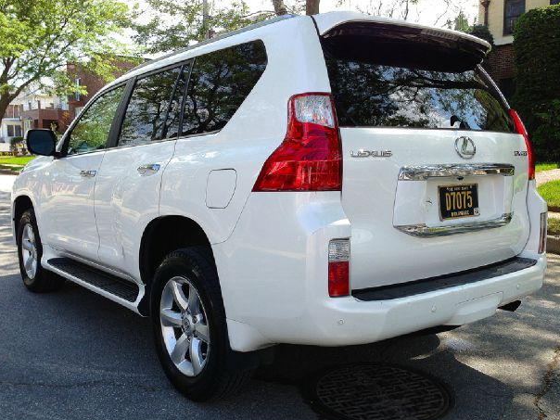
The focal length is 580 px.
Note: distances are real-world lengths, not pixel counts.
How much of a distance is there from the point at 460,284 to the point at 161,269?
64.0 inches

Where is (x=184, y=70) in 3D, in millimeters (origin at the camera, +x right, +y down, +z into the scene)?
(-594, -875, 3636)

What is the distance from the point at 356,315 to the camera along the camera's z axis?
2.57 meters

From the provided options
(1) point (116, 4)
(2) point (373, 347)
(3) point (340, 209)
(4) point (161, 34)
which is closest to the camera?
(3) point (340, 209)

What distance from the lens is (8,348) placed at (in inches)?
160

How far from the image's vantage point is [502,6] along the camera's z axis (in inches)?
931

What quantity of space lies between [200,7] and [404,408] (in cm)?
1653

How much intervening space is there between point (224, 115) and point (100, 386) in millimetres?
1735

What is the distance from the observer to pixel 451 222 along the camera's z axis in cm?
304

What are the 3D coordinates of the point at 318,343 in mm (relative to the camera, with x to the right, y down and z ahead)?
(174, 605, 2645)

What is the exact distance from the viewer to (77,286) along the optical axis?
5.78 metres

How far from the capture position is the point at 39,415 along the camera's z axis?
10.0 feet

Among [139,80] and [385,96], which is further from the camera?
[139,80]

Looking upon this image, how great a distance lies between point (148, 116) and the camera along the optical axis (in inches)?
153

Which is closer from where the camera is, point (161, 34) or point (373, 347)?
point (373, 347)

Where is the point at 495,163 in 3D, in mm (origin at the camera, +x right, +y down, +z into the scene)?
(1215, -261, 3281)

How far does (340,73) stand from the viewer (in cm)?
287

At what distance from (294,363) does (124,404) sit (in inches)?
43.1

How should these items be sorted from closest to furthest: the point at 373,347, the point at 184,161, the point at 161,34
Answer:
the point at 184,161 → the point at 373,347 → the point at 161,34

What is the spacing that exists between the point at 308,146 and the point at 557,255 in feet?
18.5

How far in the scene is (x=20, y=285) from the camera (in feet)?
19.1

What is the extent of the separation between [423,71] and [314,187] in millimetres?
1119

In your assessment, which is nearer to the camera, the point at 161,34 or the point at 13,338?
the point at 13,338
